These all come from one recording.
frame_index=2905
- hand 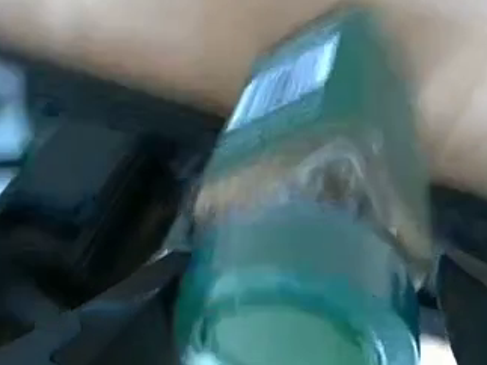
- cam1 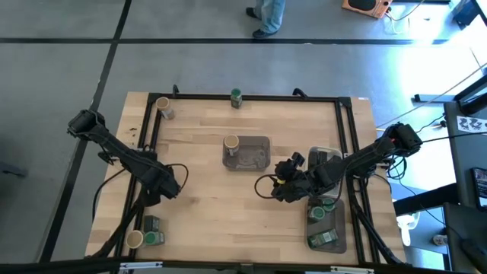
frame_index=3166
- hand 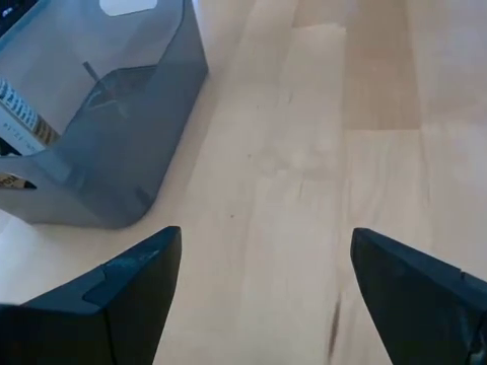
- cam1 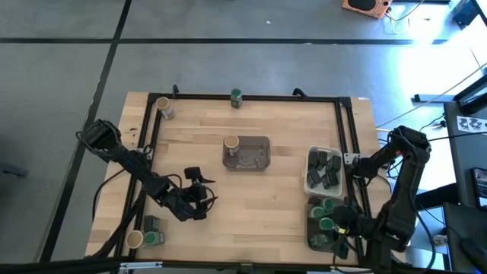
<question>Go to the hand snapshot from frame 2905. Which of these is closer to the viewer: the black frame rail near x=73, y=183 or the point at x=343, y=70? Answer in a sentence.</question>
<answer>It looks like the point at x=343, y=70 is nearer.</answer>
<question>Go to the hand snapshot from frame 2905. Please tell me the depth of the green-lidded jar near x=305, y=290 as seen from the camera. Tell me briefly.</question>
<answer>3.2 inches from the camera.</answer>
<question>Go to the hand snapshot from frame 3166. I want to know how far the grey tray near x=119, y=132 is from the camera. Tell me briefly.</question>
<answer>6.9 inches, roughly.</answer>
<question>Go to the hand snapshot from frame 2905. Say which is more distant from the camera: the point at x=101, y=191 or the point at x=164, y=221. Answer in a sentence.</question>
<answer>It would be the point at x=164, y=221.</answer>
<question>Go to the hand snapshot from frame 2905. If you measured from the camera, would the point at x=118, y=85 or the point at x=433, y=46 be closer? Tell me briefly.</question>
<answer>The point at x=433, y=46, I think.</answer>
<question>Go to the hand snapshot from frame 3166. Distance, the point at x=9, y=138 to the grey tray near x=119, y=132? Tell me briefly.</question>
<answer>About 2.6 inches.</answer>
